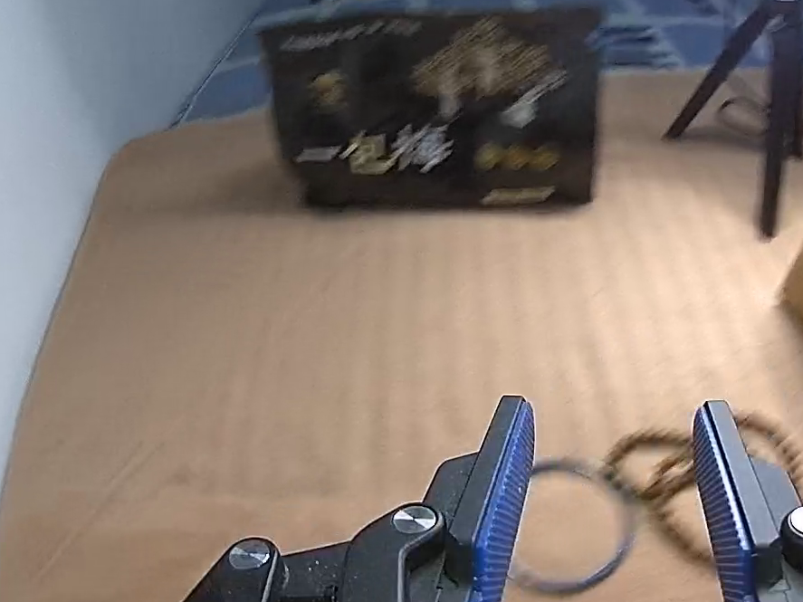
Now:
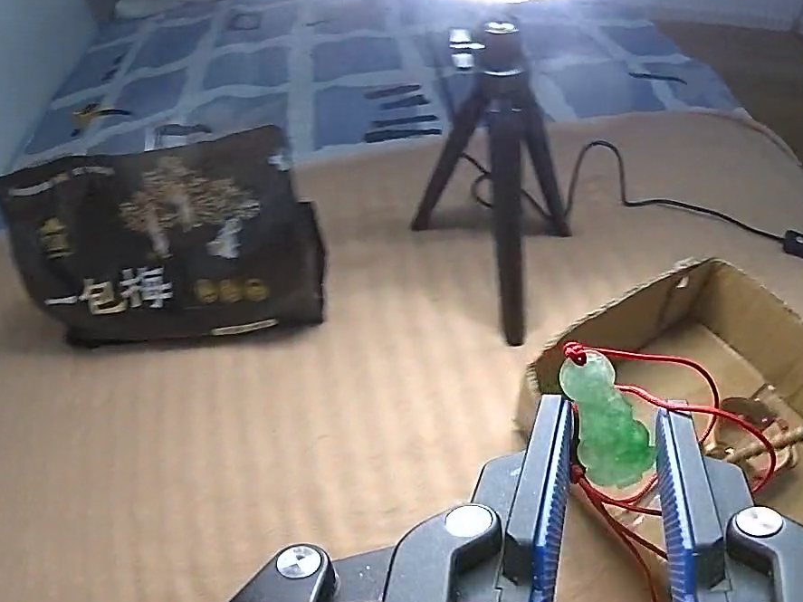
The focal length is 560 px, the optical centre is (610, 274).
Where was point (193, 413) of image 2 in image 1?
[457, 267]
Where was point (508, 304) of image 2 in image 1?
[767, 200]
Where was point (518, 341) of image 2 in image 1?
[772, 235]
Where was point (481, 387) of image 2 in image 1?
[744, 268]
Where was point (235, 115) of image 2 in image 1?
hidden
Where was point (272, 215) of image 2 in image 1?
[574, 90]
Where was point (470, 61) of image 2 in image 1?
out of view
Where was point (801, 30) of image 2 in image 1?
out of view
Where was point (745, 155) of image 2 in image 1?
out of view
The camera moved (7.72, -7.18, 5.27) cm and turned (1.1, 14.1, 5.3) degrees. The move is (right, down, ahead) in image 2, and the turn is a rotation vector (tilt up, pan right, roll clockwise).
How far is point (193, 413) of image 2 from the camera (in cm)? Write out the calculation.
Same point in image 1: (457, 267)
Lens distortion: too large to triangulate
Depth by eye ~ 27.1 cm
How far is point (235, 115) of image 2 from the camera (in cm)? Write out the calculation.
Same point in image 1: hidden, so can't triangulate
Depth by eye ~ 48.9 cm
